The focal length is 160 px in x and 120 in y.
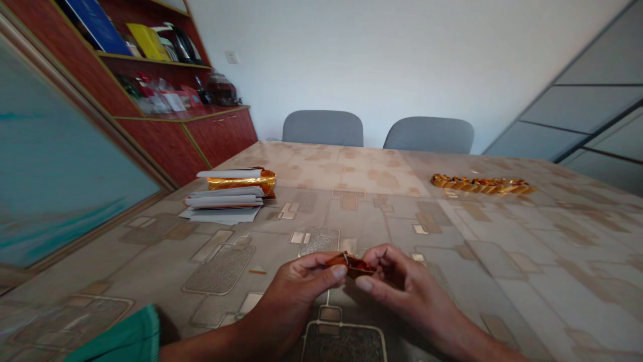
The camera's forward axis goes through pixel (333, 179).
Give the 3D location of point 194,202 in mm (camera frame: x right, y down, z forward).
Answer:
(-264, 59, 300)

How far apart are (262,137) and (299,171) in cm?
146.8

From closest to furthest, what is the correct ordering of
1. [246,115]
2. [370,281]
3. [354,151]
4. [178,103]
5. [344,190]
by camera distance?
[370,281], [344,190], [354,151], [178,103], [246,115]

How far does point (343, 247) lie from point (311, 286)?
0.376ft

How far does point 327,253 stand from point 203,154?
4.435 ft

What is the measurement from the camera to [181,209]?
338 mm

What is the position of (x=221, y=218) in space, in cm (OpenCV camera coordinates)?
(-22.6, 10.7, 31.8)

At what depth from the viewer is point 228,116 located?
1.293 m

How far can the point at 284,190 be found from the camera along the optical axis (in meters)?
0.419

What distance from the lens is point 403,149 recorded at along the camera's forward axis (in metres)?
0.744

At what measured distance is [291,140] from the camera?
0.760 m

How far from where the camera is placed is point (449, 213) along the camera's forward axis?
0.371 m

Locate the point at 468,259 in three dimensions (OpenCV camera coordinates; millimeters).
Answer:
(230, 184, 271)

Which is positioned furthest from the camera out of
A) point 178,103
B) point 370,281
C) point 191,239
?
point 178,103

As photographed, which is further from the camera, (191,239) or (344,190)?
(344,190)

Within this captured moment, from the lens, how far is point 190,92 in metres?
1.236

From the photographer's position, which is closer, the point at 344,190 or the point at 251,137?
the point at 344,190

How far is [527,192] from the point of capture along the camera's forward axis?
47.7 centimetres

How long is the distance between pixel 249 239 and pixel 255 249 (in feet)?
0.092

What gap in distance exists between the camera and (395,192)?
1.426ft

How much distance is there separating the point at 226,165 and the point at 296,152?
248mm

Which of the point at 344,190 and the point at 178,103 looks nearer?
the point at 344,190

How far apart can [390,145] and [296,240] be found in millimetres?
679
